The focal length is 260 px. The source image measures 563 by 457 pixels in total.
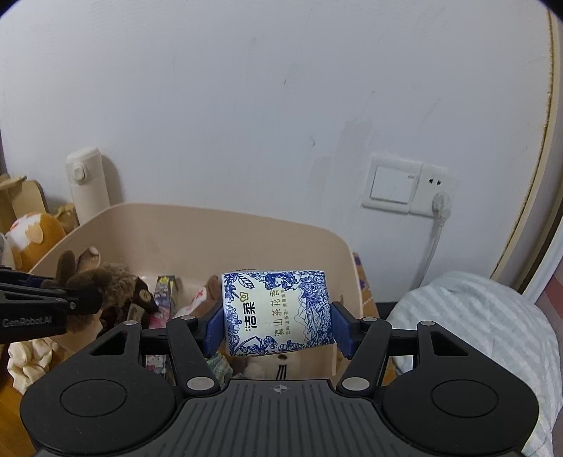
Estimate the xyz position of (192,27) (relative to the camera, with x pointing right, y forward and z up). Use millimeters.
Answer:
(-120, 255, 303)

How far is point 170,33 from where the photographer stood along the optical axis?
257 mm

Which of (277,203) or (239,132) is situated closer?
(239,132)

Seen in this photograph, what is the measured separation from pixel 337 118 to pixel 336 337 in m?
0.312

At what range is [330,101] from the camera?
319mm

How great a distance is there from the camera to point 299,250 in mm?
287

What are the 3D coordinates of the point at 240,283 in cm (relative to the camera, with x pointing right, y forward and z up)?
(-1.9, 13.3, -1.9)

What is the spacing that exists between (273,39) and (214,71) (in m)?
0.093

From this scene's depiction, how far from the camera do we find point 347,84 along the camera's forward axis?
11.97 inches

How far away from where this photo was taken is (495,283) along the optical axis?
0.320 metres

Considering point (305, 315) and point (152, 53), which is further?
point (152, 53)

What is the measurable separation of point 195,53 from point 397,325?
0.474 meters

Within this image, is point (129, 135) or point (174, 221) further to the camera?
point (129, 135)

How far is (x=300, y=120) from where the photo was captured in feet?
1.104

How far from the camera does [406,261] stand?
0.464m

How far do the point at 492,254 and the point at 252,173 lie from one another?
542 millimetres

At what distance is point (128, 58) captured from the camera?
10.68 inches

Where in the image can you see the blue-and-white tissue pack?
(278, 309)
